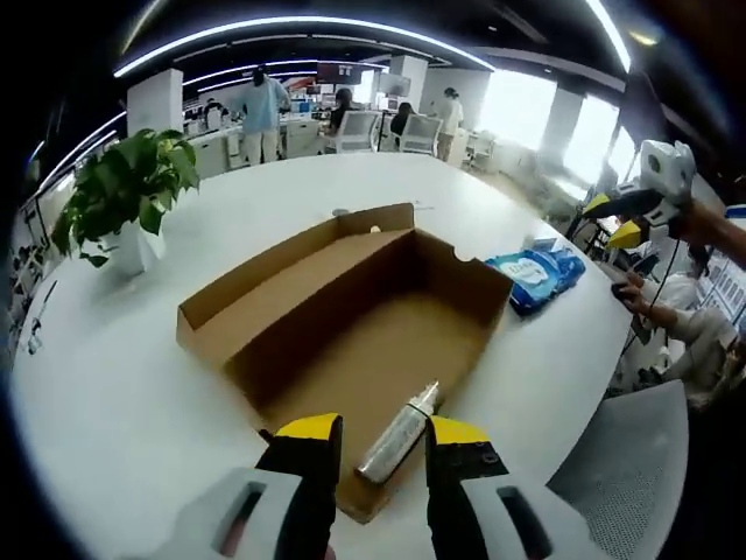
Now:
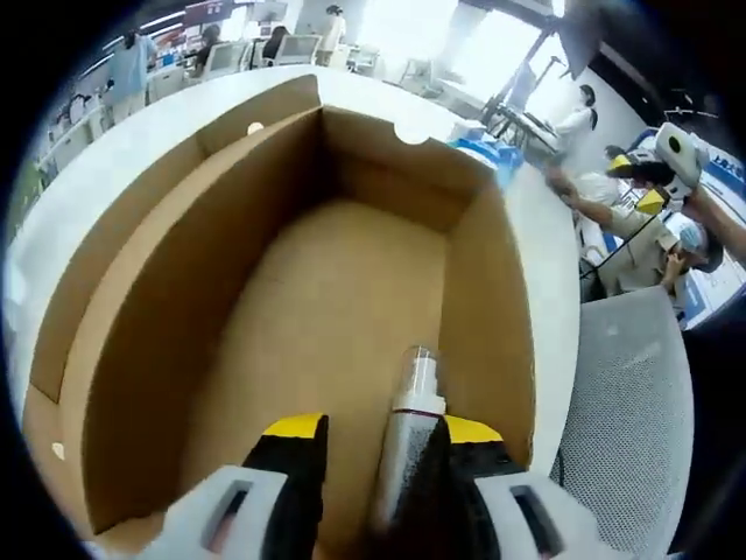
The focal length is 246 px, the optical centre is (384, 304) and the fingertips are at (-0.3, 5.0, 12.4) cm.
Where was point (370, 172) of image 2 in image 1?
[441, 274]
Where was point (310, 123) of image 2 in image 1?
[406, 239]
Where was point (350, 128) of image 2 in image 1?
[429, 246]
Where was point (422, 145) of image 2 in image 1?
[470, 263]
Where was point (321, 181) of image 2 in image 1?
[411, 275]
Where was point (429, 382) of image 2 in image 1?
[429, 398]
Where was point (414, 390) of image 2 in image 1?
[417, 399]
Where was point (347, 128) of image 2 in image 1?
[428, 245]
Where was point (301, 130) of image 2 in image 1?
[400, 243]
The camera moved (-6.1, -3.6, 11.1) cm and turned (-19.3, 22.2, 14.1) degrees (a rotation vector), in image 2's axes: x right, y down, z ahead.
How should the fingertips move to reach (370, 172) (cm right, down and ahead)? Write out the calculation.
Same point in image 1: (441, 274)
Lens distortion: too large to triangulate
Depth ~ 18.8 cm
Right of the camera ~ -1.2 cm
Down from the camera ~ -11.3 cm
From the fingertips = (right, down, depth) - fingertips = (-1.2, -11.3, 18.8) - (-0.3, 5.0, 12.4) = (-0.9, -16.3, 6.4) cm
Between the fingers? no
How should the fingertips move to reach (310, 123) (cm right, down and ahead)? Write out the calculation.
Same point in image 1: (406, 239)
Lens distortion: too large to triangulate
Depth ~ 14.0 cm
Right of the camera ~ -5.5 cm
Down from the camera ~ -13.5 cm
From the fingertips = (right, down, depth) - fingertips = (-5.5, -13.5, 14.0) - (-0.3, 5.0, 12.4) = (-5.2, -18.5, 1.6) cm
Between the fingers? no
